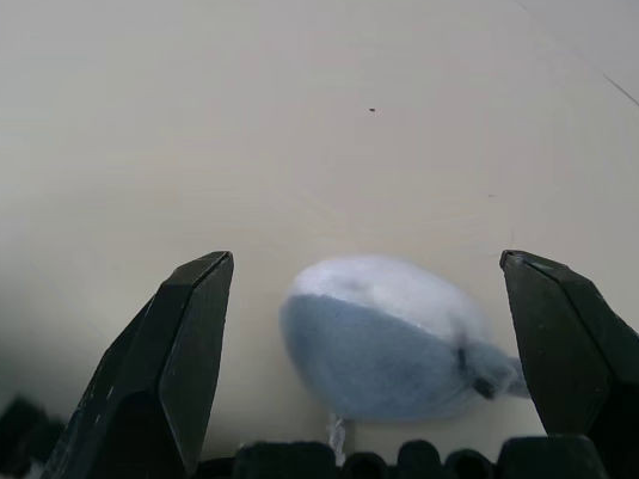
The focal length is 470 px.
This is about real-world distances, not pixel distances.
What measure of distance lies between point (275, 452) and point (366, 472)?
0.013 metres

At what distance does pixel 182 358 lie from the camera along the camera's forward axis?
0.089 metres

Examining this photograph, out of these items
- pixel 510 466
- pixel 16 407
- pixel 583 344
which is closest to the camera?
pixel 510 466

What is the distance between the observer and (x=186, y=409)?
0.089 metres

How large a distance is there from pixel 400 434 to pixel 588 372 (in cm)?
13.2

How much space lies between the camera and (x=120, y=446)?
0.237 ft

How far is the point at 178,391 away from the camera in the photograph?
0.281 feet

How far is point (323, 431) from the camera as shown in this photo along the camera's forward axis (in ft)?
0.627

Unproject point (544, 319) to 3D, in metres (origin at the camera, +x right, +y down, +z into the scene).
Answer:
(0.049, 0.018, 0.101)

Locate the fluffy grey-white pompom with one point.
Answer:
(383,337)

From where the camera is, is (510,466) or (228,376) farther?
(228,376)

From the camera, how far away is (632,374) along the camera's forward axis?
7.6 centimetres

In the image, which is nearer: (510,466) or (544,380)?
(510,466)

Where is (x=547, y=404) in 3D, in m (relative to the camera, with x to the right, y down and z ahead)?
(0.048, 0.035, 0.097)

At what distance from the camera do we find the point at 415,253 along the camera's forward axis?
226 millimetres

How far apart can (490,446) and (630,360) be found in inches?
5.52

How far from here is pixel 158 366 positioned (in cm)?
8.1
